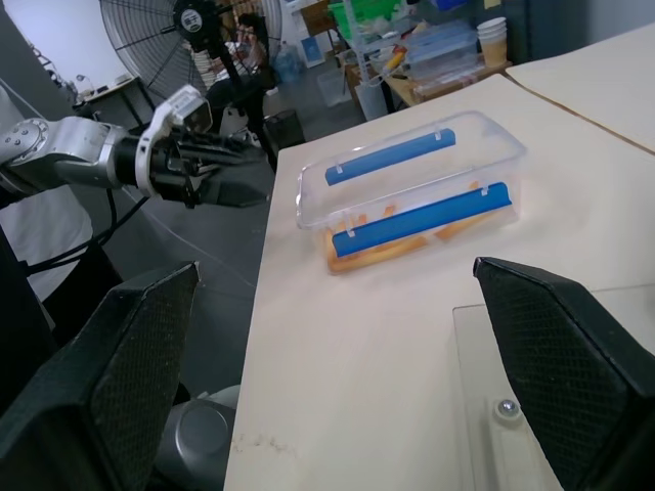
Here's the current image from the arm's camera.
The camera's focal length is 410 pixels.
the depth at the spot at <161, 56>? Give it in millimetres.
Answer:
1157 millimetres.
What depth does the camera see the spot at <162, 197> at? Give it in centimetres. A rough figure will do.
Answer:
39 centimetres.
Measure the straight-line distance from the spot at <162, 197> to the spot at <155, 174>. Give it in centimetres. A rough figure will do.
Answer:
3 centimetres.
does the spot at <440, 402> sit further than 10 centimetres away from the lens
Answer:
Yes.
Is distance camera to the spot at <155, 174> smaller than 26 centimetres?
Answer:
No.
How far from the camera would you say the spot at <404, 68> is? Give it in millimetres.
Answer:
1240 millimetres.
